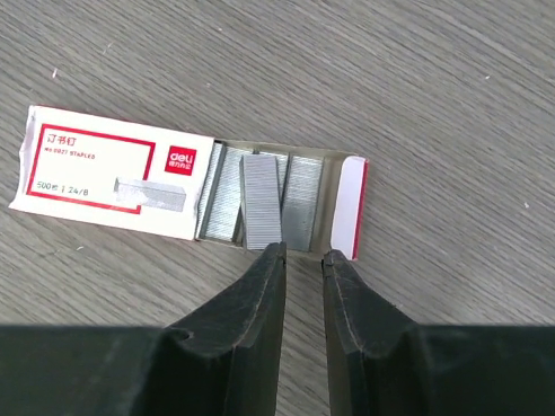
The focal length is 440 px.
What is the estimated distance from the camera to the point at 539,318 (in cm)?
16.0

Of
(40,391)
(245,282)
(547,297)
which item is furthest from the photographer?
(547,297)

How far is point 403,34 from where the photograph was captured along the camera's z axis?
0.173 metres

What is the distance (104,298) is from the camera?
170 millimetres

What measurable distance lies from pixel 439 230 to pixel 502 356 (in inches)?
5.56

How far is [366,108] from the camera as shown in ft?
0.562

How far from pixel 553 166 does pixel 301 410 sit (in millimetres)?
135

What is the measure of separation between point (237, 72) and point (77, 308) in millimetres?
108

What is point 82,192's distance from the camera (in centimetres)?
16.2

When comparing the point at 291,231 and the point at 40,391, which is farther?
the point at 291,231

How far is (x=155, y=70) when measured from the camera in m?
0.177

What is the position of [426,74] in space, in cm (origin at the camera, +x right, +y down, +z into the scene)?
(6.0, -5.3, 17.1)

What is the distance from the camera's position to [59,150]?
0.539 feet

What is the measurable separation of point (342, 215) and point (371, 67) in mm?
62

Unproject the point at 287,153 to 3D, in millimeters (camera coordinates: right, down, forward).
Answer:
(4, -21, 169)

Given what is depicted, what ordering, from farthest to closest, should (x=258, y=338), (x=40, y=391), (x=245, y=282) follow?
(x=245, y=282) > (x=258, y=338) > (x=40, y=391)

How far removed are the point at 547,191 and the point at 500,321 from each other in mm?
54

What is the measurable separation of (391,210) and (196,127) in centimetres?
8.2

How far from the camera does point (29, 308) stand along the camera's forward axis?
0.171m

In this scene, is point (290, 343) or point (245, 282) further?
point (290, 343)

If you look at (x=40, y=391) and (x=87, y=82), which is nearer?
(x=40, y=391)

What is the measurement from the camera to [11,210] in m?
0.175

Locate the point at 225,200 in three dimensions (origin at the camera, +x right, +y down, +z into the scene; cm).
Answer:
(-1.9, -0.3, 16.7)
